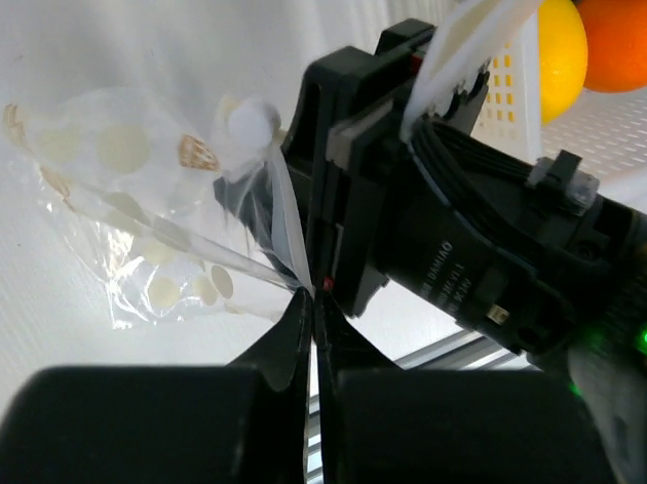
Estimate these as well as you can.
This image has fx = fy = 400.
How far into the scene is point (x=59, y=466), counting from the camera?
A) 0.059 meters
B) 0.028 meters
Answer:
B
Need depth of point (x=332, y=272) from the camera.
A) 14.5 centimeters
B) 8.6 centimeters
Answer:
A
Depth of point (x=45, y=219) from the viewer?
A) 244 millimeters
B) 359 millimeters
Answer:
A
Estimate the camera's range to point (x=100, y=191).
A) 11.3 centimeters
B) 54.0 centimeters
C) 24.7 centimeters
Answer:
C
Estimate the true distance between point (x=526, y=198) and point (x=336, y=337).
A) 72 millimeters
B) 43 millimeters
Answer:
A
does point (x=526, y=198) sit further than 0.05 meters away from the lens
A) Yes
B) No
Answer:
A
